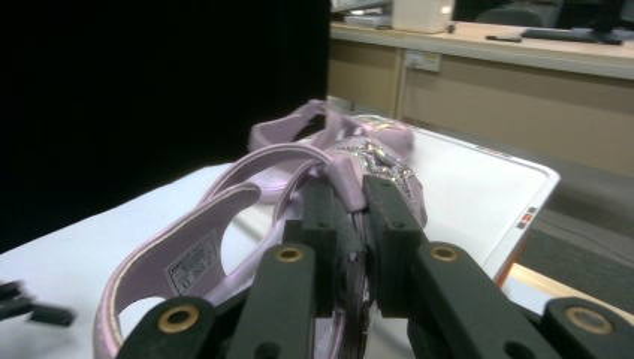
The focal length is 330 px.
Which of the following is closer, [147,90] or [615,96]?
[147,90]

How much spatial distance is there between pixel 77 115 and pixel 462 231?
97.8cm

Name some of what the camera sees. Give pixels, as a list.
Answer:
- small label (190,262)

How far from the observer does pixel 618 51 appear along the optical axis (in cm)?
120.5

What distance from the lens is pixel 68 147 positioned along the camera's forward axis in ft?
2.79

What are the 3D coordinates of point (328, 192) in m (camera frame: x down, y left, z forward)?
(0.004, -0.004, 0.105)

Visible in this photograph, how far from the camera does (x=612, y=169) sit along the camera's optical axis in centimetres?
133.2

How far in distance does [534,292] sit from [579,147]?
4.276 ft

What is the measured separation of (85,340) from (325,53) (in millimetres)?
1349

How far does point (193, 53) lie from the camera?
1.06 m

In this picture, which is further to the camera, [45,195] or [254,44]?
[254,44]

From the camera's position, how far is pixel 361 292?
3.37 inches

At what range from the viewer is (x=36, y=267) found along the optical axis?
1.473ft

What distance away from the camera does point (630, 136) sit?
1.24 meters

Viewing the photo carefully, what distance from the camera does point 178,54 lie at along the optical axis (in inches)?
40.18

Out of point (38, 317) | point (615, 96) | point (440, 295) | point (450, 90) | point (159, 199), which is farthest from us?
point (450, 90)

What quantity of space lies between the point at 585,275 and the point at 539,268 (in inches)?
6.63

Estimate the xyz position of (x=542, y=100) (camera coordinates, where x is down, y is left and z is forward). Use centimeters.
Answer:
(-33.1, -95.4, 136.4)
